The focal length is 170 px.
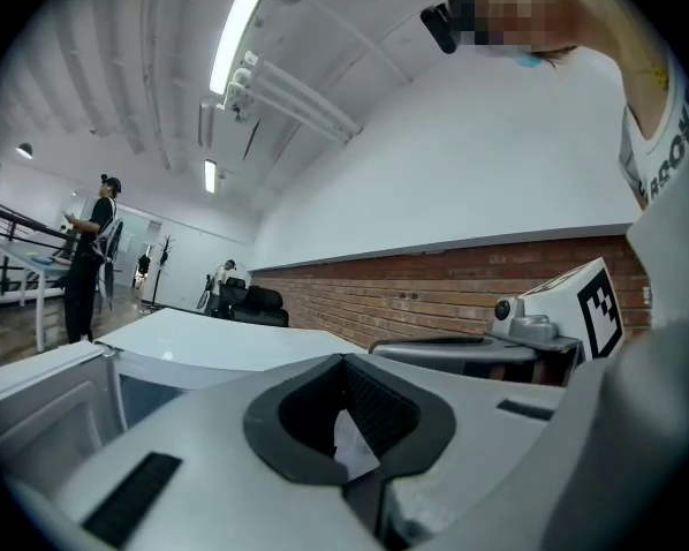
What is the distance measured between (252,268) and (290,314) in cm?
235.4

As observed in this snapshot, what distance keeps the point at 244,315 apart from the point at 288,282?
92.2 cm

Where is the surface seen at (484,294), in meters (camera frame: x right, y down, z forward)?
(0.609, 0.087, 0.646)

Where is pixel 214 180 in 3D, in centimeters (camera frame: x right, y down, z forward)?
(-262.5, -192.2, 275.2)

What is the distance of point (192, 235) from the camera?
3.401m

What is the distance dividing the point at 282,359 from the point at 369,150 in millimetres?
1633

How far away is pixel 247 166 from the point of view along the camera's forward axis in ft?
8.702

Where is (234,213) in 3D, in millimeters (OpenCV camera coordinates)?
(-2944, -1644, 4034)

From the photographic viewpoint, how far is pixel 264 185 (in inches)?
124.77

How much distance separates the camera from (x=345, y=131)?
61.48 inches

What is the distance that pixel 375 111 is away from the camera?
139.0cm

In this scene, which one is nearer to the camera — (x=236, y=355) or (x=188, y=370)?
(x=188, y=370)

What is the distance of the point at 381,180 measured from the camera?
1102 millimetres

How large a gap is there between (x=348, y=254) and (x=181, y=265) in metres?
4.410

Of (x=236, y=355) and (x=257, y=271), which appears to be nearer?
(x=236, y=355)

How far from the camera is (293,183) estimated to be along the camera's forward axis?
2842mm

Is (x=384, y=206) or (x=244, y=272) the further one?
(x=244, y=272)

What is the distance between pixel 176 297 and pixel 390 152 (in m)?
5.006

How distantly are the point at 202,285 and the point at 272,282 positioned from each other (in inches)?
96.61

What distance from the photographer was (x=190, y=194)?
127.87 inches

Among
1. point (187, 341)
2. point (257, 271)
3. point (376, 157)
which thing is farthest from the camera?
point (257, 271)

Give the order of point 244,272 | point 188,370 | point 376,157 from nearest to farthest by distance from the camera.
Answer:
point 188,370, point 376,157, point 244,272

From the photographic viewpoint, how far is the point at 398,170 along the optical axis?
3.292ft
